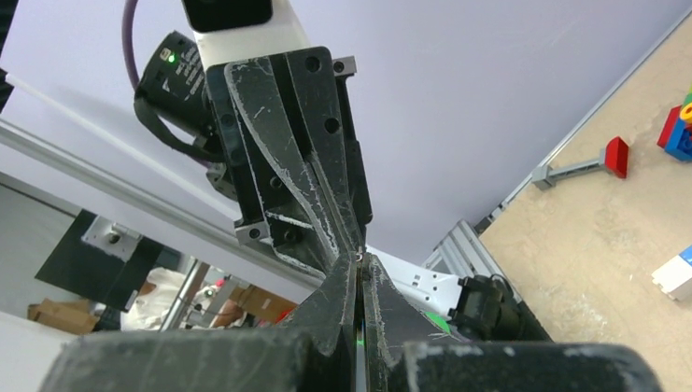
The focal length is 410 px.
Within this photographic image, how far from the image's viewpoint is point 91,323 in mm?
2573

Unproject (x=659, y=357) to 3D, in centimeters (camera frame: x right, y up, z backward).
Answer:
(38.1, -19.6, -46.2)

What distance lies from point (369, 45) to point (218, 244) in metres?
0.468

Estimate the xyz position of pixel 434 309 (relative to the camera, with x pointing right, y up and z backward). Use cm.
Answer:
(12.8, -16.4, -57.4)

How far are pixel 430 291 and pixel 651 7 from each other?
0.641m

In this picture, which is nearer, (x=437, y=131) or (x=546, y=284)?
(x=546, y=284)

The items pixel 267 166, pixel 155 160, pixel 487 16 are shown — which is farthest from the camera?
pixel 155 160

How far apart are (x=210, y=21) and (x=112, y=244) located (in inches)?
40.93

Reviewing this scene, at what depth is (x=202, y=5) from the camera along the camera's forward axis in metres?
0.200

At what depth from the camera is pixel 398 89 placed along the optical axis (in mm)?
765

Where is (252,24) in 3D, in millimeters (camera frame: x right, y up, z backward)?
(-48, 88, -215)

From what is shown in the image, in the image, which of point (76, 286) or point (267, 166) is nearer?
point (267, 166)

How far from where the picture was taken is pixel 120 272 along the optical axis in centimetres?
107.4

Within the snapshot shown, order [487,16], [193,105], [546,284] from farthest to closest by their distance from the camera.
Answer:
[487,16] → [546,284] → [193,105]

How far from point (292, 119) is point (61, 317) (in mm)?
3007

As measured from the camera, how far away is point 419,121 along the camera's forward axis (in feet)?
2.613

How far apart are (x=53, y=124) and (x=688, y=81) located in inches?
45.17

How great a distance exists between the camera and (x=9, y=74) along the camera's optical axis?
785mm

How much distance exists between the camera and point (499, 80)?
2.481ft

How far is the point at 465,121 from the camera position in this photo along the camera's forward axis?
0.795 meters

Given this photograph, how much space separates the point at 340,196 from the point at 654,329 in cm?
52.3

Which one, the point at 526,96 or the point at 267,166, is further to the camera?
the point at 526,96

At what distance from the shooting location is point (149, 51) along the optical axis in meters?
0.746
